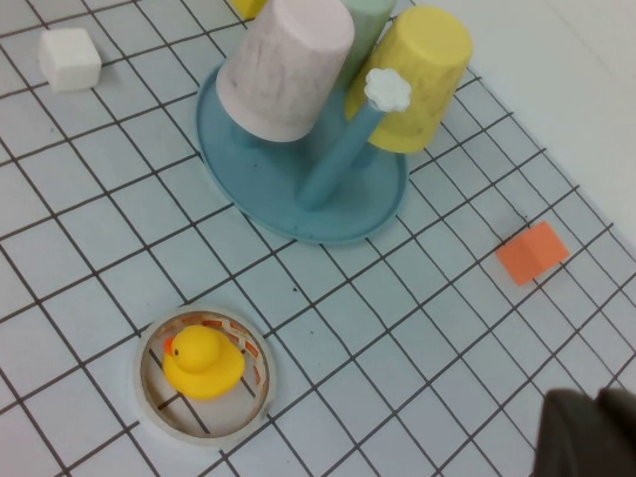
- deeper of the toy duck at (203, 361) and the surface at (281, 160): the surface at (281, 160)
